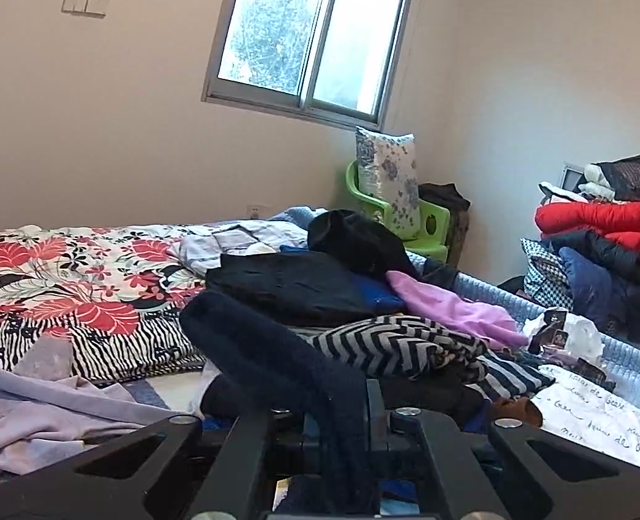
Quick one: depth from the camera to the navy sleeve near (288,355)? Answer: 0.11 m
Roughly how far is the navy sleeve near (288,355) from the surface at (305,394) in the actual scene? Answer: 0.01 m
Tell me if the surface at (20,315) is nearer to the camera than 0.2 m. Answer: no
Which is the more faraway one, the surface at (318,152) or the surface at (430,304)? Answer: the surface at (318,152)
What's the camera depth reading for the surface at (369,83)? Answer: 2.44 m
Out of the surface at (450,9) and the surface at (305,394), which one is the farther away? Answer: the surface at (450,9)
